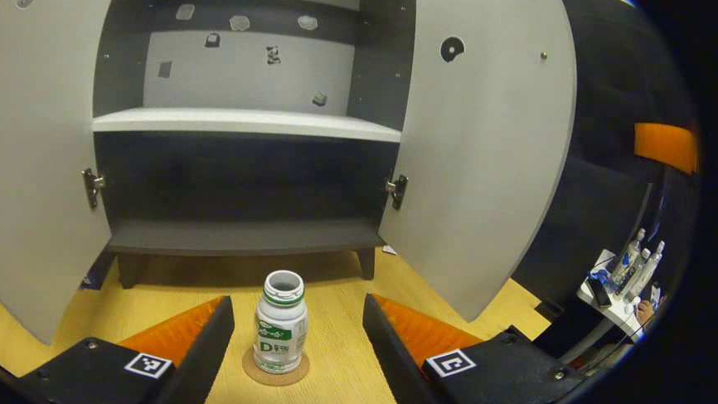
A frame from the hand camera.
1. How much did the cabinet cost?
The photo can't tell me what the cabinet cost.
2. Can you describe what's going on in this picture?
A gripper with two orange-and-black jaws is positioned around a white and green bottle on a round coaster, in front of a cabinet on a light wood-look surface.
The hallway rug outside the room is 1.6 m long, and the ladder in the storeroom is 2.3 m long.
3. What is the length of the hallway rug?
The hallway rug is 1.6 m long.
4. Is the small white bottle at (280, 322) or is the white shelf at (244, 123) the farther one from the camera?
the white shelf
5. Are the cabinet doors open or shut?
The cabinet doors are open.
